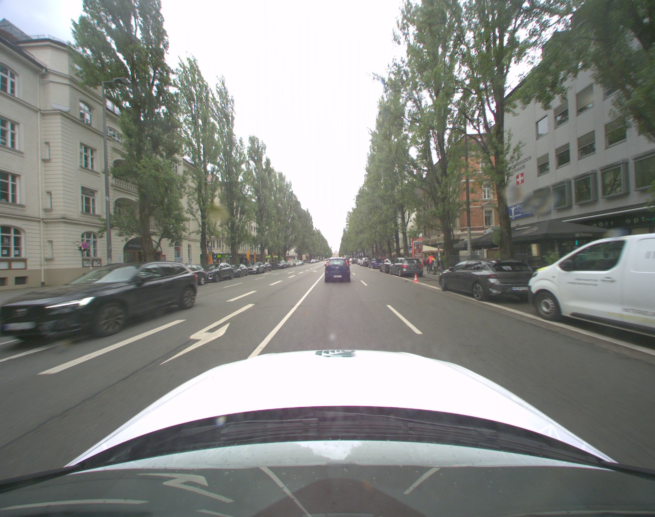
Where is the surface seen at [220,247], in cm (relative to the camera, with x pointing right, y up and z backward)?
(-2554, 217, -5609)

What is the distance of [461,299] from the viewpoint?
866cm

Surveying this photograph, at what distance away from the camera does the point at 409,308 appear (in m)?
7.37

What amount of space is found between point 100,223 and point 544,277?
32.2 m

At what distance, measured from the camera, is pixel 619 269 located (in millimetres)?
4272

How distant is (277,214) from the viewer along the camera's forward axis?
68450 mm

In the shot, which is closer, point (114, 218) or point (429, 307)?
point (429, 307)

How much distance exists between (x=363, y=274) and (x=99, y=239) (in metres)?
25.2

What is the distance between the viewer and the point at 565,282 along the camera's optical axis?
207 inches

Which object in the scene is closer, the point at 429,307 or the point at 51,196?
the point at 429,307

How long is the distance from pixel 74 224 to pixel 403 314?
2812cm

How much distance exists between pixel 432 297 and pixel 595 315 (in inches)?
183

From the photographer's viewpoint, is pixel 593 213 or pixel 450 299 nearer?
pixel 450 299

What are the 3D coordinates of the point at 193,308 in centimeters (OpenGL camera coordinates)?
(-477, -174, -840)

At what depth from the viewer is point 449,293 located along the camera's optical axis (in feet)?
33.2

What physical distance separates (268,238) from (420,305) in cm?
4739

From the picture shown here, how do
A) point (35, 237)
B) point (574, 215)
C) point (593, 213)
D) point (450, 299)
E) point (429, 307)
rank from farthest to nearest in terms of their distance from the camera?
1. point (35, 237)
2. point (574, 215)
3. point (593, 213)
4. point (450, 299)
5. point (429, 307)

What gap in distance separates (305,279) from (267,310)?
11120 millimetres

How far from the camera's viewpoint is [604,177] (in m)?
15.6

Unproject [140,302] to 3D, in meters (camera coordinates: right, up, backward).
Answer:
(-4.94, -1.14, -6.30)

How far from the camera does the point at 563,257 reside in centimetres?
537

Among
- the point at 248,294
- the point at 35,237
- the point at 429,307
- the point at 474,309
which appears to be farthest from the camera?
the point at 35,237

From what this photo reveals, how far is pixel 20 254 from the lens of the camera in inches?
734
